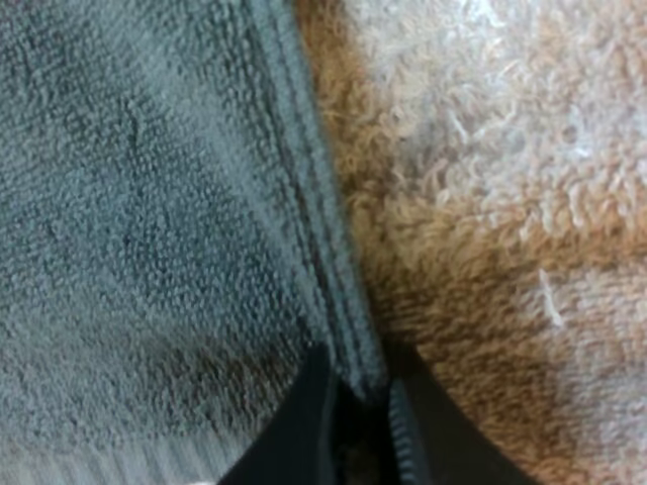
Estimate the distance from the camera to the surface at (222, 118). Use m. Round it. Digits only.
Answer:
0.12
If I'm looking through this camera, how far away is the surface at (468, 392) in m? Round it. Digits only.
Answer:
0.11
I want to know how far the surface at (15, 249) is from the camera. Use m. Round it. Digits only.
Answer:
0.14
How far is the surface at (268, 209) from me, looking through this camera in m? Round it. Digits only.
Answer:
0.11
